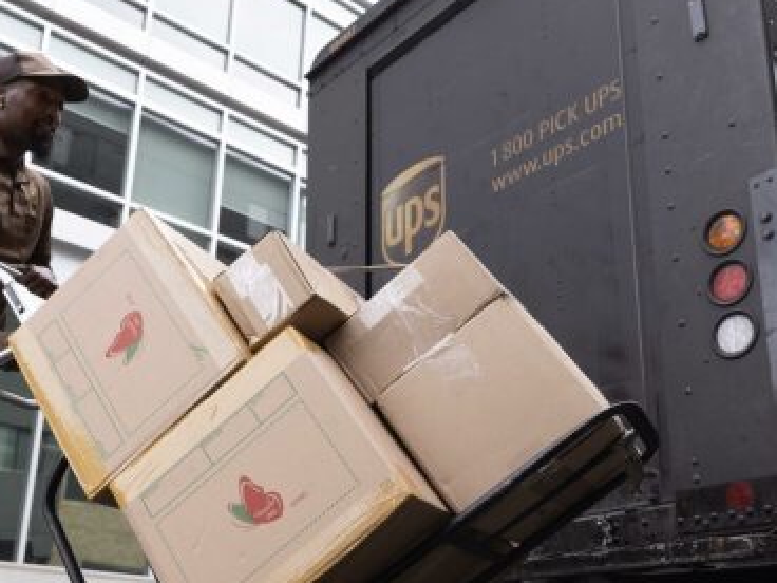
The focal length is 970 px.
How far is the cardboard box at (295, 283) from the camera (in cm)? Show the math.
Endpoints: (246, 251), (320, 341)
True size ~ 25.6 cm
Size in the image = sqrt((320 - 246)**2 + (341 - 251)**2) = 117 px
Depth = focal length * true size / size in the image = 970 * 25.6 / 117 = 212.2 cm
